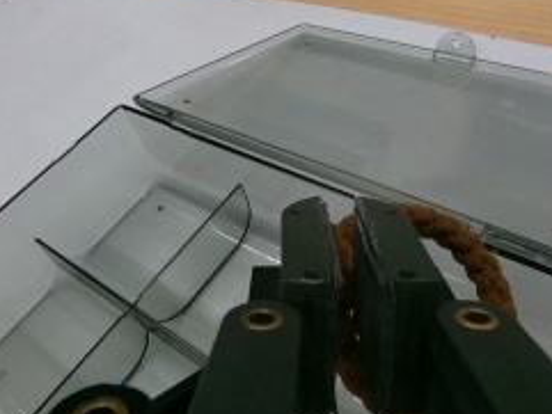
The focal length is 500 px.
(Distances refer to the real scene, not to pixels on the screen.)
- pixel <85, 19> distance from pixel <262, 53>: 17 centimetres
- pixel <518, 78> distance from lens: 22 centimetres
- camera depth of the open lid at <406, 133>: 22 centimetres
